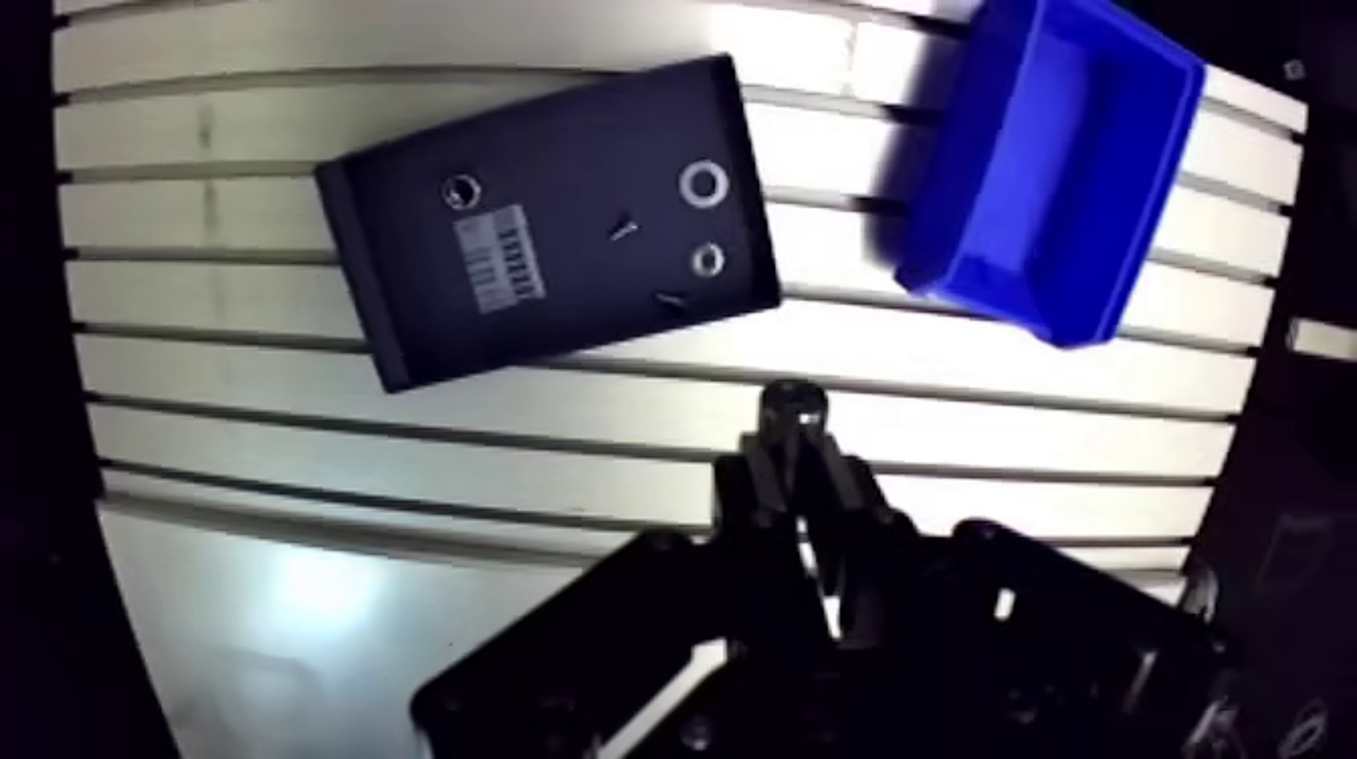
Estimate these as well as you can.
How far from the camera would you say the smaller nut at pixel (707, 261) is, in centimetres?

approximately 38.9 centimetres

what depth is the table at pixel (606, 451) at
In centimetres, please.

approximately 44.1 centimetres

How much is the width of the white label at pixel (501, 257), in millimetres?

approximately 38 millimetres

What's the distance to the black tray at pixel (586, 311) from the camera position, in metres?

approximately 0.399 metres

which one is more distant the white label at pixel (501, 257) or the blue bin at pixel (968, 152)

the white label

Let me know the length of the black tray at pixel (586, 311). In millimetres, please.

approximately 209 millimetres

